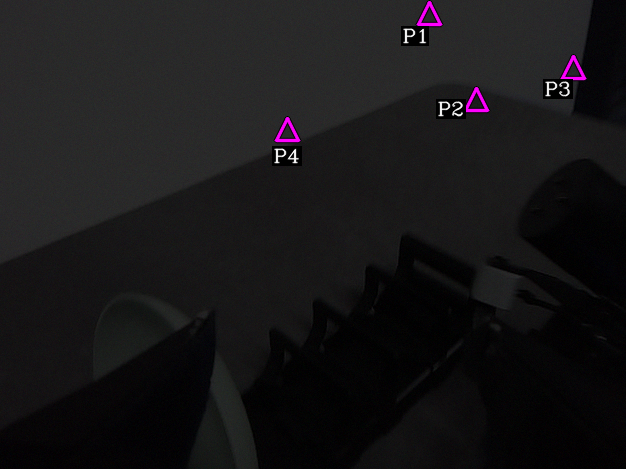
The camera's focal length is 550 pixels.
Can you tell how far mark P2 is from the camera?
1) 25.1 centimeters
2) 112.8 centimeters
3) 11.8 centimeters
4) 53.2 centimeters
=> 2)
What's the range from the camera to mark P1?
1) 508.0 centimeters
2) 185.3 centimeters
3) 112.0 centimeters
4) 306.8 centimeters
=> 3)
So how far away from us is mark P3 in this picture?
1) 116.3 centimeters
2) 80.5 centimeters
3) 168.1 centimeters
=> 3)
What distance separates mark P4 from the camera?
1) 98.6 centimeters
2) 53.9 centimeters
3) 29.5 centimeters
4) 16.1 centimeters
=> 1)
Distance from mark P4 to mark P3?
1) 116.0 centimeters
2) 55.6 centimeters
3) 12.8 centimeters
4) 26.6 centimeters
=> 1)
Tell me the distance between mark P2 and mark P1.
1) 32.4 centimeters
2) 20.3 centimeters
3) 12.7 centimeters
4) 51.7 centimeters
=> 2)
